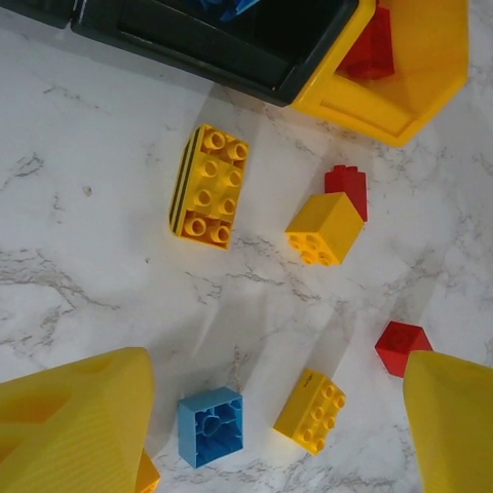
Along the image's vertical axis, the blue brick at pixel column 209, row 415 is displaced from the yellow brick at pixel column 328, row 225 in this direction: down.
Measured against the yellow brick at pixel column 328, row 225, the blue brick at pixel column 209, row 415 falls to the left in the image.
